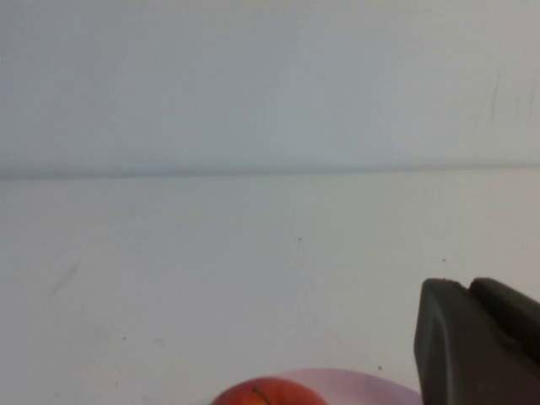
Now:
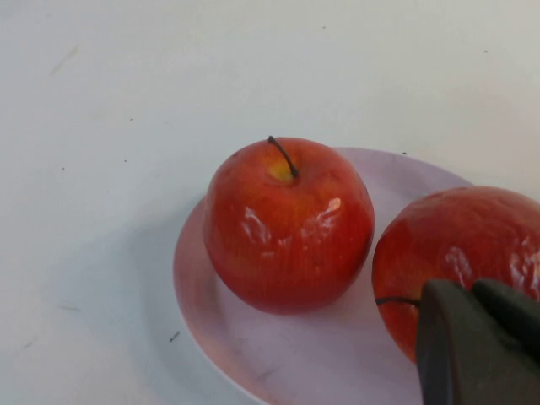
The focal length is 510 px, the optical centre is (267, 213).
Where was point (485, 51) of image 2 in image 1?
[428, 267]
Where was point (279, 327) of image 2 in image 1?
out of view
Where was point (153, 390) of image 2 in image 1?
out of view
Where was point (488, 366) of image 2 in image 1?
on the gripper
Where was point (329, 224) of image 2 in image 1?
out of view
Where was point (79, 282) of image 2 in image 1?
out of view
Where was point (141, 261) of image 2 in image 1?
out of view
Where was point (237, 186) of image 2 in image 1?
out of view
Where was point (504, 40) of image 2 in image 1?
[445, 255]
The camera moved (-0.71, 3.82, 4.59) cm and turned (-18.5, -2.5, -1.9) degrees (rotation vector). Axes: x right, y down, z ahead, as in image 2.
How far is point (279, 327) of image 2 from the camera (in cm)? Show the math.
Match in image 1: out of view, so can't triangulate
Depth by eye ≈ 24.3 cm
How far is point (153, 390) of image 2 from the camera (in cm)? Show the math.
Match in image 1: out of view, so can't triangulate
Depth by eye ≈ 22.2 cm
